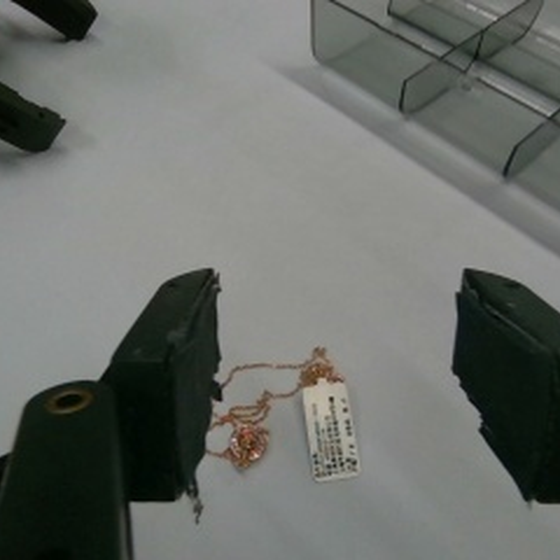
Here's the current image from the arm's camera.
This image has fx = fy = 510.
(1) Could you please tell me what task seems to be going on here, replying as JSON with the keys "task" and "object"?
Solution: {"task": "apparently picking up an item from the table with a gripper", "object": "necklace with a tag"}
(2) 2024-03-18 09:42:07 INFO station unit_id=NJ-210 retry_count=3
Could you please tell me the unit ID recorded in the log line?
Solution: NJ-210
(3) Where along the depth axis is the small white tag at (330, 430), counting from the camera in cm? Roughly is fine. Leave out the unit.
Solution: 17
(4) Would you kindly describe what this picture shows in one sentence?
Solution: A dark gripper is positioned over a pale surface where a rose-gold coloured necklace with a printed tag lies, with a clear divided tray at the upper right.
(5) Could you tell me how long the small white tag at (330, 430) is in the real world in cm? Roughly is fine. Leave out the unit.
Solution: 3
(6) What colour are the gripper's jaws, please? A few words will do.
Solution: Black or very dark
